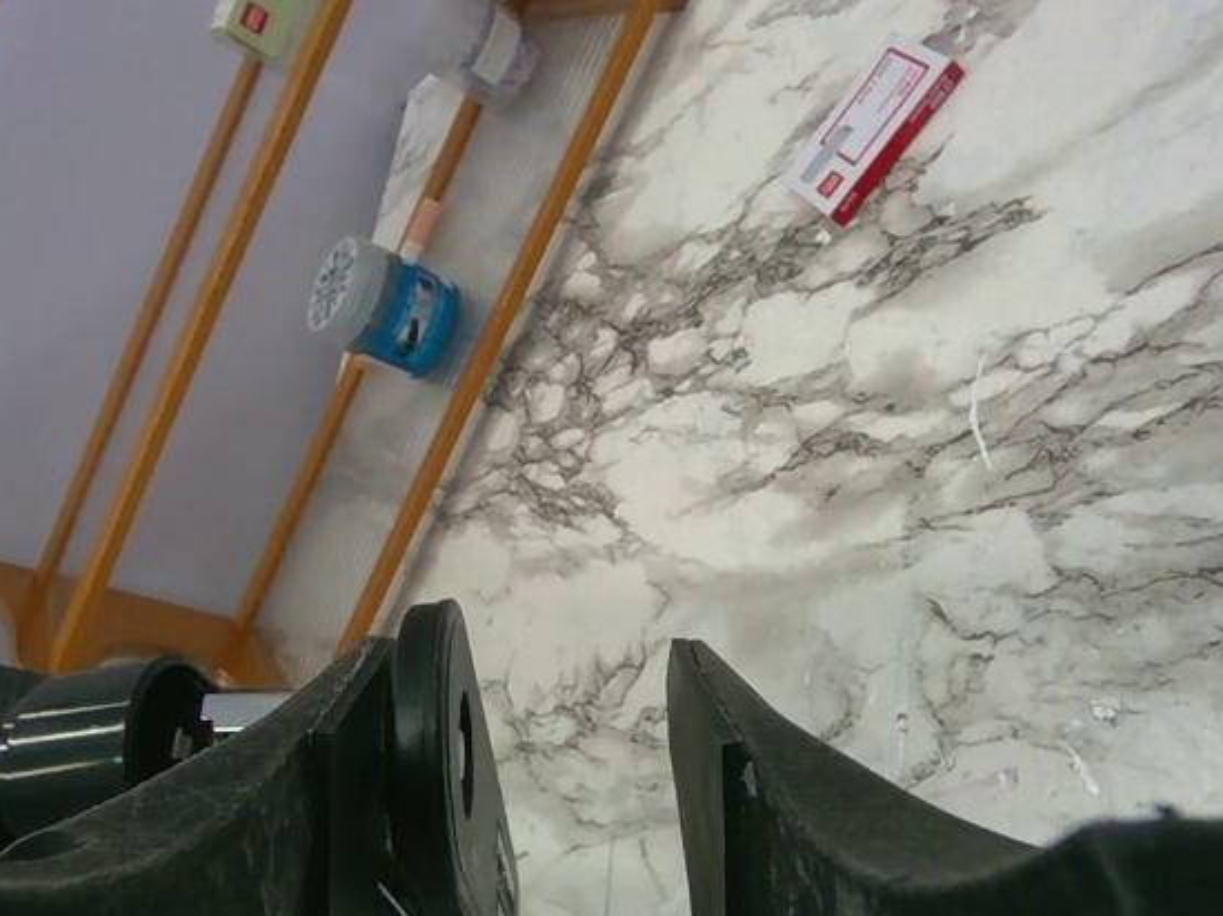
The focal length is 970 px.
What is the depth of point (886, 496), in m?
0.330
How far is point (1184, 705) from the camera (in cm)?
24.2
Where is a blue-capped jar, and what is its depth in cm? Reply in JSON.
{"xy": [388, 305], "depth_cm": 55.2}
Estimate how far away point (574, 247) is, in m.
0.534
